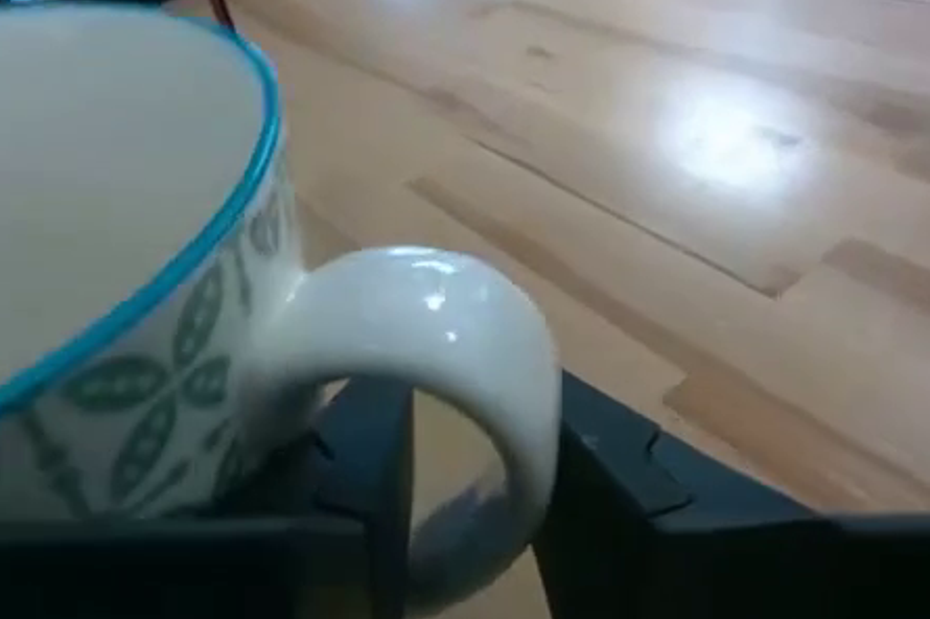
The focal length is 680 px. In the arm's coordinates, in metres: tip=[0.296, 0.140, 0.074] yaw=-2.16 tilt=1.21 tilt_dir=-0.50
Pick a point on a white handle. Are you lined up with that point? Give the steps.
White handle: pixel (444, 354)
Where the gripper would land if it went straight down: (537, 606)
Offset right in the image ~ 0.001 m
Offset up in the image ~ -0.021 m (measured in the arm's xy plane; from this camera angle, the point appears above the landing spot)
Image right, in the arm's axes = (cos(yaw), sin(yaw)) = (cos(-2.16), sin(-2.16)) = (-0.556, -0.831)
Image up, in the arm's axes = (-sin(yaw), cos(yaw)) = (0.831, -0.556)
Move = offset right * image right + offset up * image up = 0.001 * (-0.556, -0.831) + (-0.021) * (0.831, -0.556) = (-0.018, 0.011) m
Goal = tip + move = (0.296, 0.140) + (-0.018, 0.011) = (0.278, 0.151) m
Length of the move = sqrt((-0.018)**2 + 0.011**2) = 0.021 m
Lined up (within 0.02 m)? 0.021 >= 0.02, so no
